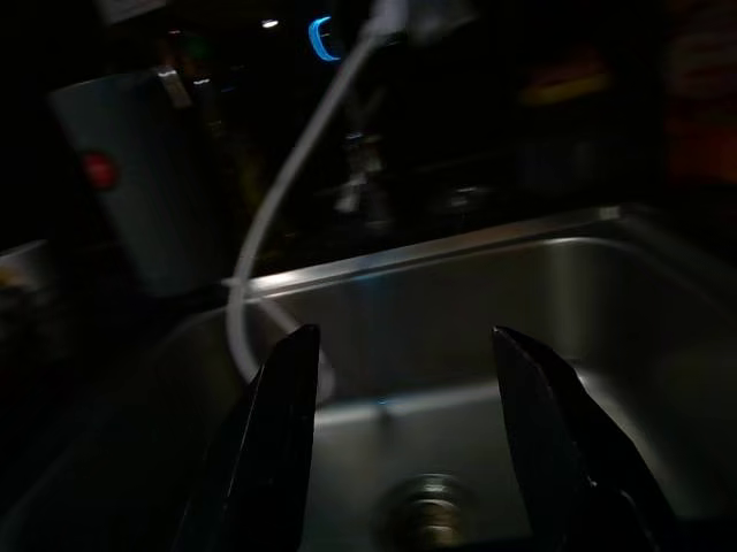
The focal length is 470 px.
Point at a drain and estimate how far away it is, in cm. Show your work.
Pixel: (423, 514)
Edges: (378, 513), (468, 513)
Span in pixels = 468 - 378 = 90 px
True span ≈ 9.2 cm
Depth = focal length × true span / span in pixels = 470 × 9.2 / 90 = 48.0 cm
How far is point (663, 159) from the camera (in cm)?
47.5
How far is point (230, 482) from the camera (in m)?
0.064
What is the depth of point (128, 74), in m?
0.458
